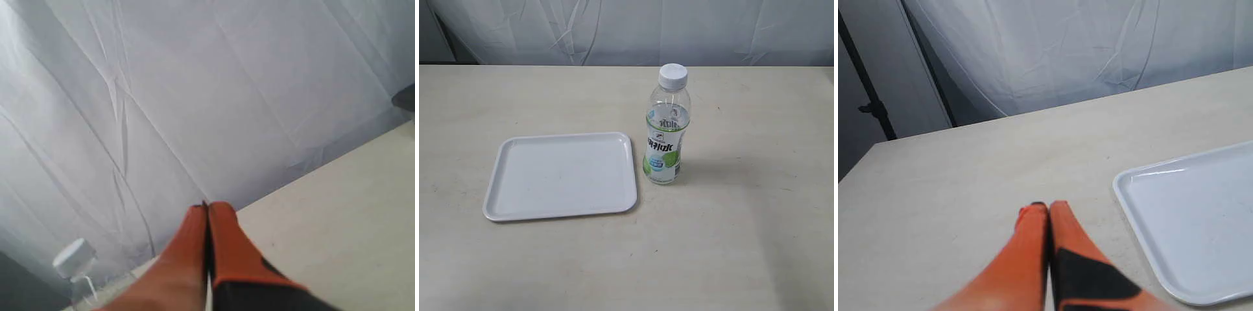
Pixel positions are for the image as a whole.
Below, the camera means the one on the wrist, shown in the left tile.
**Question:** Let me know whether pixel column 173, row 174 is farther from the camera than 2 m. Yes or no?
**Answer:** No.

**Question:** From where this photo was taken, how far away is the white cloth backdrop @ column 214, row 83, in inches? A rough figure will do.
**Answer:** Roughly 28 in from the viewpoint.

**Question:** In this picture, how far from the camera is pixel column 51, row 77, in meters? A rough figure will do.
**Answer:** About 0.71 m from the camera.

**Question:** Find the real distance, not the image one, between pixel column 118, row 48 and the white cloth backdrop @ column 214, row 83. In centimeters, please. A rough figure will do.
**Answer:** Best guess: 22 cm.

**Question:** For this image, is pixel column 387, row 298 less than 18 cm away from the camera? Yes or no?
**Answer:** No.

